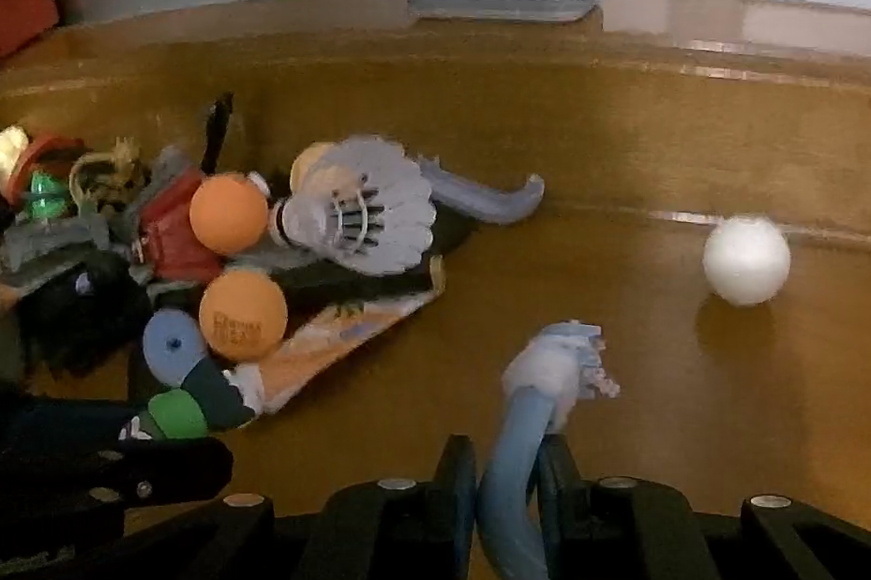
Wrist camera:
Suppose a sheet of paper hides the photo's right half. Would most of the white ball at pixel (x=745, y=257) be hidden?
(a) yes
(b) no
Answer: (a)
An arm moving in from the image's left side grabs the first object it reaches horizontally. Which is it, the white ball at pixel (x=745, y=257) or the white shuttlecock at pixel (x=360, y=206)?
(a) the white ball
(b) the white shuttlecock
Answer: (b)
